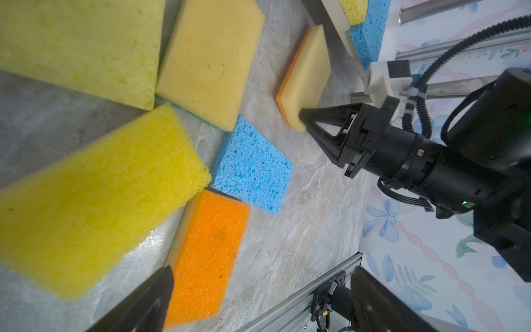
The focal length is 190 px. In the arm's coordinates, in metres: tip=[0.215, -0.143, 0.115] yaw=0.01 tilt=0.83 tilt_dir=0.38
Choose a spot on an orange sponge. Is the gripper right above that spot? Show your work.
Orange sponge: pixel (209, 236)
Spot straight below the gripper: (172, 213)
Gap right in the picture: about 0.024 m
Gap up in the picture: about -0.023 m
Picture right, in the arm's axes = (cos(yaw), sin(yaw)) = (cos(0.01), sin(0.01)) = (1.000, 0.010)
Picture up, in the arm's axes = (-sin(yaw), cos(yaw)) = (-0.010, 1.000)
Move = gap right * picture right + gap up * picture up = 0.024 * (1.000, 0.010) + (-0.023) * (-0.010, 1.000) = (0.024, -0.023) m
New position = tip + move = (0.215, -0.143) + (0.024, -0.023) = (0.239, -0.166) m
Length of the move = sqrt(0.024^2 + (-0.023)^2) = 0.033 m
Lined up (within 0.02 m)? 0.033 >= 0.02, so no
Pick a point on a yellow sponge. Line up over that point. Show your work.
Yellow sponge: pixel (205, 68)
Spot straight below the gripper: (172, 213)
Gap right in the picture: about 0.026 m
Gap up in the picture: about 0.116 m
Picture right, in the arm's axes = (cos(yaw), sin(yaw)) = (cos(0.01), sin(0.01)) = (1.000, 0.010)
Picture up, in the arm's axes = (-sin(yaw), cos(yaw)) = (-0.010, 1.000)
Move = gap right * picture right + gap up * picture up = 0.026 * (1.000, 0.010) + 0.116 * (-0.010, 1.000) = (0.025, 0.116) m
New position = tip + move = (0.215, -0.143) + (0.025, 0.116) = (0.240, -0.027) m
Length of the move = sqrt(0.025^2 + 0.116^2) = 0.119 m
Lined up before moving (within 0.02 m)? 0.119 >= 0.02, so no
